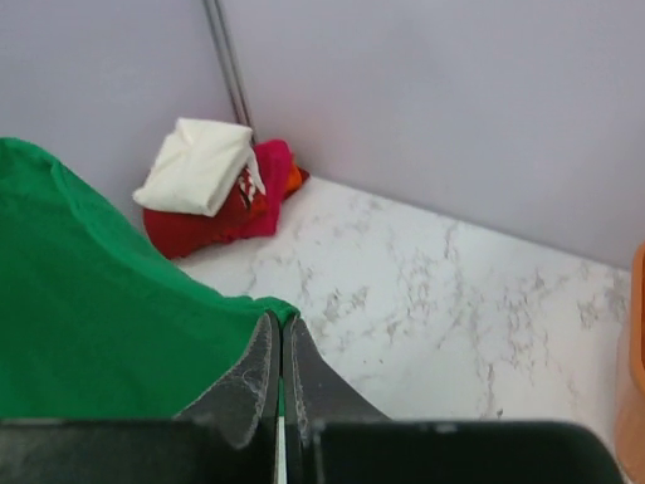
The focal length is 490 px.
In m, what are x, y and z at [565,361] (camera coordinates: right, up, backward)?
(0.316, -0.157, -0.655)

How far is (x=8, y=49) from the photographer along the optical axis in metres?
0.721

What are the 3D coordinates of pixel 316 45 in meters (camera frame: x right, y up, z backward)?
(-0.012, 0.343, -0.874)

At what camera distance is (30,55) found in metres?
0.749

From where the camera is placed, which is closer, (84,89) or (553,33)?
(553,33)

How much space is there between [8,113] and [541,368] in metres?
0.869

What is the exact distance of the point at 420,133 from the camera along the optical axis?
33.37 inches

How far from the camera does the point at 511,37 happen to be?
2.180 ft

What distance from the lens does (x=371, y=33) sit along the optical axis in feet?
2.594

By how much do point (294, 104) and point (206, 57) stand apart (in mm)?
208

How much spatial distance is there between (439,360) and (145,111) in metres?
0.698

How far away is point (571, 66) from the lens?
64.1cm

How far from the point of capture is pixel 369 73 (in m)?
0.840

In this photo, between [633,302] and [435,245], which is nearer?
[633,302]

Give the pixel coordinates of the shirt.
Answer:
[40,298]

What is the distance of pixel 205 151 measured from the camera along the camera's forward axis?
2.856ft

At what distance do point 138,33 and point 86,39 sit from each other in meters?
0.102
